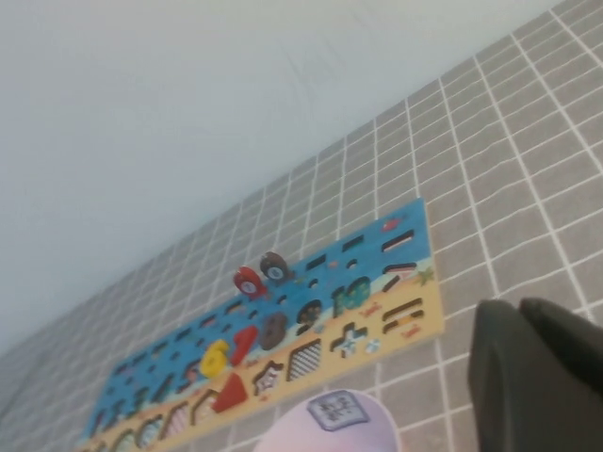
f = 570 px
Looking at this photo, is point column 279, row 405 or point column 509, row 86 farther from where the picture was taken? Answer: point column 509, row 86
Which one is farther, camera-wise: point column 448, row 24 or point column 313, row 327? Answer: point column 448, row 24
Camera distance of point column 478, row 122? Roughly is fine. Answer: approximately 53 centimetres
Of point column 204, row 46 and point column 449, row 280, which has the smaller depth? Answer: point column 449, row 280
what is distance between point column 204, row 46 and point column 279, row 405
Roughly is fine. Answer: approximately 41 centimetres
